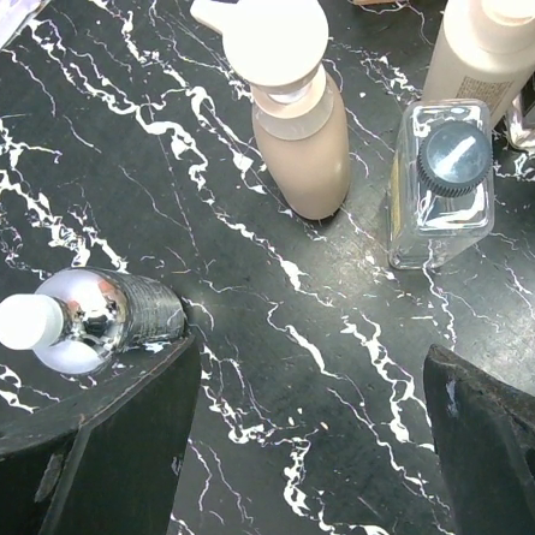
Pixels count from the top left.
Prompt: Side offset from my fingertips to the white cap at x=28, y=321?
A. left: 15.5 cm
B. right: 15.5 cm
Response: A.

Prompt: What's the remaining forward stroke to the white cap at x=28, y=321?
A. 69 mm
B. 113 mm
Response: A.

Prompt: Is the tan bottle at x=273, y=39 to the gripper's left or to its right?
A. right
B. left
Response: B.

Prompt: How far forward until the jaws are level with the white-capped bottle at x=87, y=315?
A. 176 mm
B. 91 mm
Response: B.

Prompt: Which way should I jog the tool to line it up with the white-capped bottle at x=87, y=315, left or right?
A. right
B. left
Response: B.

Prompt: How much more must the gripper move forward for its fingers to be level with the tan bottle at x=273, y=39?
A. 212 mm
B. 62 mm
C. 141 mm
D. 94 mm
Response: C.

